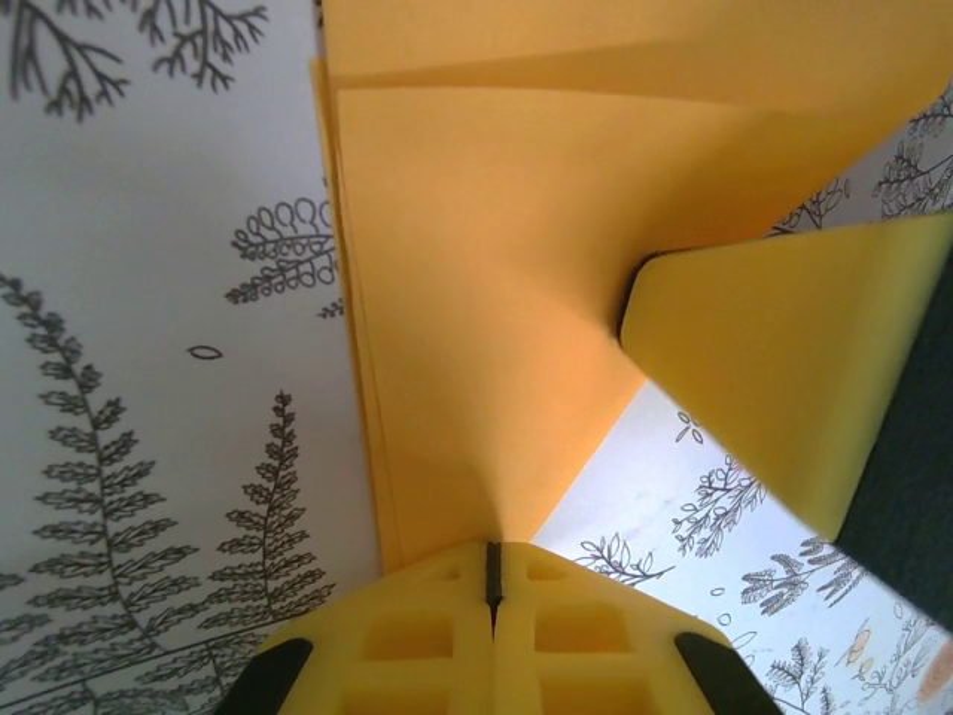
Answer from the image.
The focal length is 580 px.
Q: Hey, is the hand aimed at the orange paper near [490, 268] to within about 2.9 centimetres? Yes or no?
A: No
